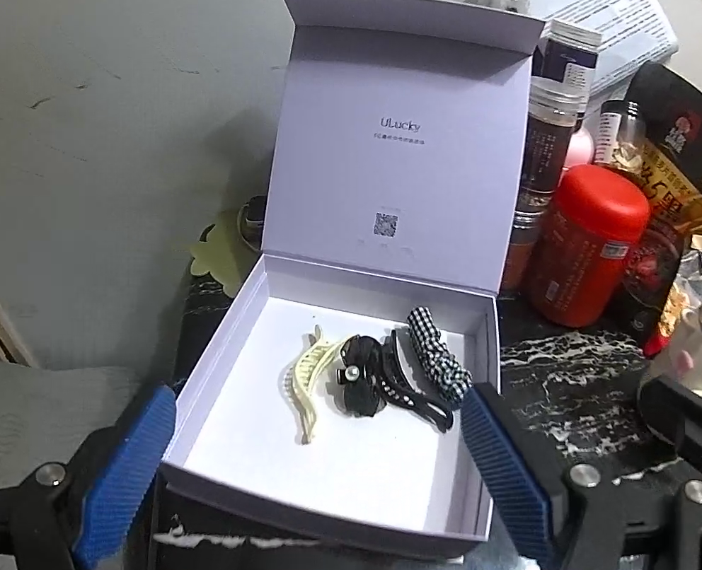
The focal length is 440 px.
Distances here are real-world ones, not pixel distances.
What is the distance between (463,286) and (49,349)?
2.477 ft

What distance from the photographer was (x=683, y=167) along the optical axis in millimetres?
337

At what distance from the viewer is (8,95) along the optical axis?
38.6cm

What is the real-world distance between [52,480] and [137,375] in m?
0.733

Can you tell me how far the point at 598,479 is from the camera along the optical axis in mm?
72

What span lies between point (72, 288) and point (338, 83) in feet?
1.753

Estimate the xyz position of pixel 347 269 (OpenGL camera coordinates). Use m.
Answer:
(-0.004, 0.014, -0.399)

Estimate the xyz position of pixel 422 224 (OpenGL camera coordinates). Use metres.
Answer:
(0.063, 0.053, -0.379)

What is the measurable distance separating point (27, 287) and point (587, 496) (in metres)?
0.785

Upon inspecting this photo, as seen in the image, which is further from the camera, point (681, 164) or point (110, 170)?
point (110, 170)

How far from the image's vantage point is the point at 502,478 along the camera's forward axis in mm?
89

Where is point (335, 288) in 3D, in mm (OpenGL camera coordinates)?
(-15, -4, -416)

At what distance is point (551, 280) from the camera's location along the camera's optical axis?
417 mm

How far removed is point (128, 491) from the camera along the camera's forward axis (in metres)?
0.079

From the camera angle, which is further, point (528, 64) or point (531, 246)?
point (531, 246)

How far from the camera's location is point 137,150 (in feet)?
1.565

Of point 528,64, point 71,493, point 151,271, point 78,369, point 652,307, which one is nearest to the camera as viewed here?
point 71,493

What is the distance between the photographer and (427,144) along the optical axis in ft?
1.194

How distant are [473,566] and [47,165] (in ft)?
2.119

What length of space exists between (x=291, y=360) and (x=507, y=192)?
0.244 meters

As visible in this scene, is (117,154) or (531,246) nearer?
(531,246)

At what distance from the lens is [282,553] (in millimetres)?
261

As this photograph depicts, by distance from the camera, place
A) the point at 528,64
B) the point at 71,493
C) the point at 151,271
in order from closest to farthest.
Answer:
the point at 71,493 → the point at 528,64 → the point at 151,271
